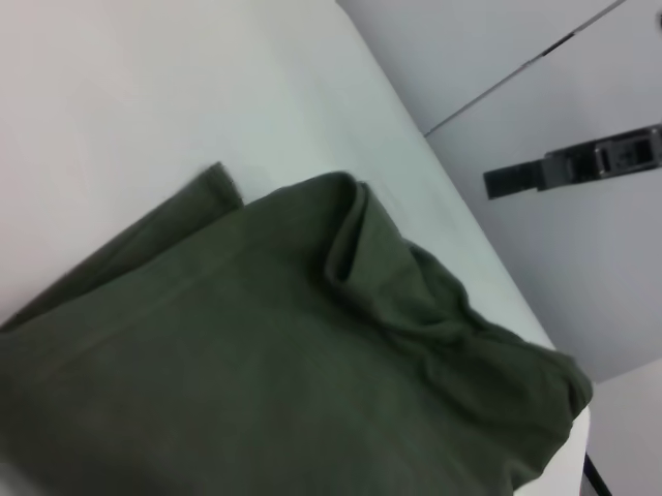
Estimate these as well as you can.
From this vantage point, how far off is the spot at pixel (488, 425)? about 41 centimetres
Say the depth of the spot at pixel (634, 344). about 75 centimetres
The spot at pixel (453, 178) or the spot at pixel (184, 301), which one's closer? the spot at pixel (184, 301)
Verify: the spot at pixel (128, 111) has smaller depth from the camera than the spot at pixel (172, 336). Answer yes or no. no
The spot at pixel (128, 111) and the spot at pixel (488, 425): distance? about 29 centimetres
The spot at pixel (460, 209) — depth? about 74 centimetres
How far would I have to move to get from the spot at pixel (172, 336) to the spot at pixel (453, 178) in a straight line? about 60 centimetres
